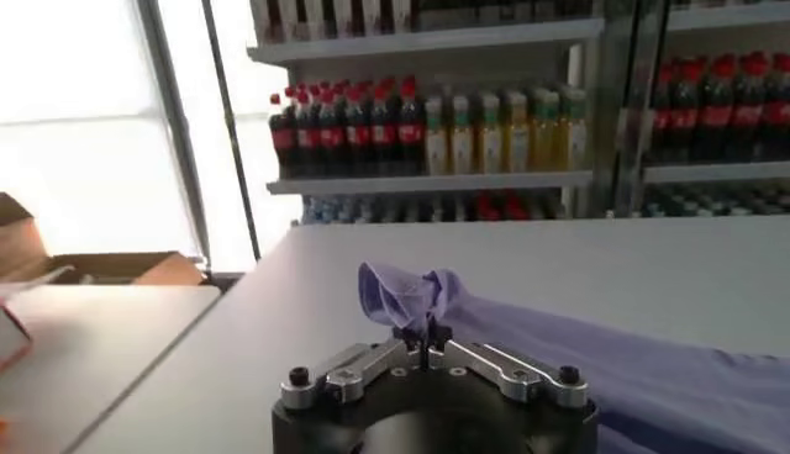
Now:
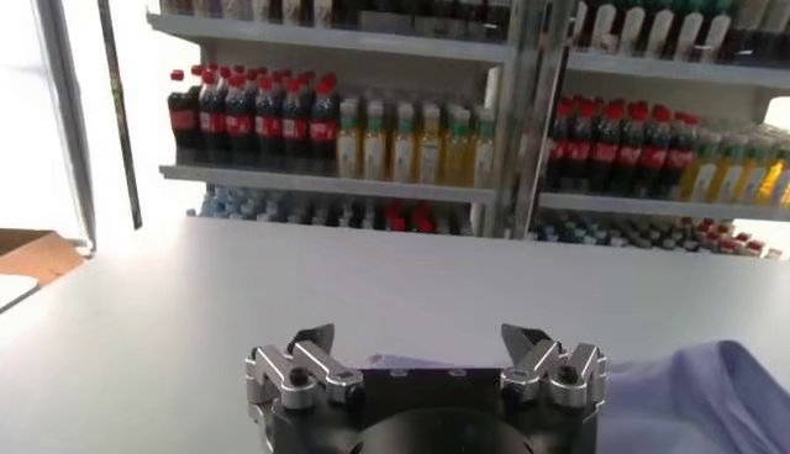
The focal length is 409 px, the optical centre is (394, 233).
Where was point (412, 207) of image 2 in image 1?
[504, 197]
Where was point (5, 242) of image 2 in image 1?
[141, 263]
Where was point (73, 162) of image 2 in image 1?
[186, 188]
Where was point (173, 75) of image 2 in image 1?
[272, 100]
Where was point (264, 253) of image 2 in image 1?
[392, 251]
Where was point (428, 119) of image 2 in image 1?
[515, 106]
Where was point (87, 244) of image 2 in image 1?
[203, 261]
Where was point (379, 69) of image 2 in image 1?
[456, 64]
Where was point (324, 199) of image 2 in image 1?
[415, 198]
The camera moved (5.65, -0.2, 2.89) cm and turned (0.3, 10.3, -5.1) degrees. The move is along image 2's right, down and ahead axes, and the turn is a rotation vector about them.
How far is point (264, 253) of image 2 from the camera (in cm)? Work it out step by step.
In image 1: (392, 251)
Lens distortion: small
With the camera's turn undone = (392, 251) rotated by (-0.3, -10.3, 5.1) degrees = (316, 250)
Shift in x = 316 - 264 = 52 px
Pixels from centre = 316 - 394 = -78 px
Depth = (focal length * move right - pixels from centre * move ahead) / shift = (409 * 5.65 - (-78) * 2.89) / 52 = (2310.85 - (-225.42)) / 52 = 2536.27 / 52 = 48.8 cm
